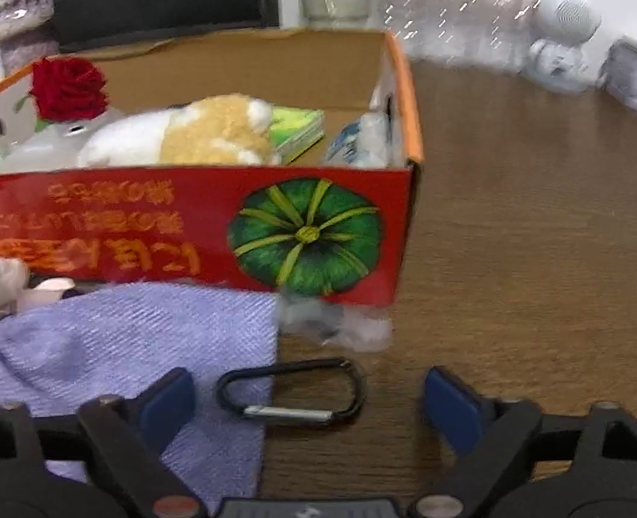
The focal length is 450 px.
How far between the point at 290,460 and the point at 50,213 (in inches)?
5.55

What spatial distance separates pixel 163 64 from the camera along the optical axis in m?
0.34

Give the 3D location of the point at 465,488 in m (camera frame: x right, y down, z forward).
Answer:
(0.023, 0.035, 0.060)

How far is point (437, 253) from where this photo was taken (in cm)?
22.1

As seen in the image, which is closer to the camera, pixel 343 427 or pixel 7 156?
pixel 343 427

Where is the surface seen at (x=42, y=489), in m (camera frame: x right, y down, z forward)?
(-0.041, 0.034, 0.051)

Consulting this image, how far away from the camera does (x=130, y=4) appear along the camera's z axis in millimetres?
393

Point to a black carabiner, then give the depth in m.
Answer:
[291,393], 0.160 m

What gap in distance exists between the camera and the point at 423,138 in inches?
12.78

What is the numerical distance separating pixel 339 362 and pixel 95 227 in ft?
0.38

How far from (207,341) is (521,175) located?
0.768 ft

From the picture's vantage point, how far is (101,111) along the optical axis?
9.27 inches

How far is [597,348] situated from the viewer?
170 millimetres

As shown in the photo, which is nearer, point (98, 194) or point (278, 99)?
point (98, 194)

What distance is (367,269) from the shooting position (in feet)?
0.57

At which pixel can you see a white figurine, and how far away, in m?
(563,34), 0.414 m

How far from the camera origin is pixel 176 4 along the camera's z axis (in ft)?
1.29

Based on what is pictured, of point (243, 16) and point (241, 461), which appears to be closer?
point (241, 461)

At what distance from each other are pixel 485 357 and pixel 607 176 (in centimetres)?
22.1

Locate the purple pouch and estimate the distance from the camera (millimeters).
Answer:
(116, 348), 156 millimeters
